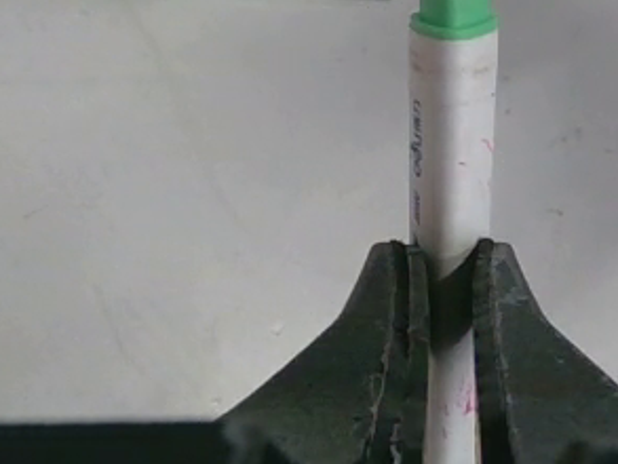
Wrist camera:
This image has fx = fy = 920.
Tell me the distance from the viewpoint to point <557, 66>. Answer in inches. Format: JSON

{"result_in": 15.6}

How far off is point <549, 332> from point <66, 91> (inches)? Format: JSON

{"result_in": 9.7}

Between point <543, 146> and point <557, 66>, how far is it (inches)? Format: JSON

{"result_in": 1.8}

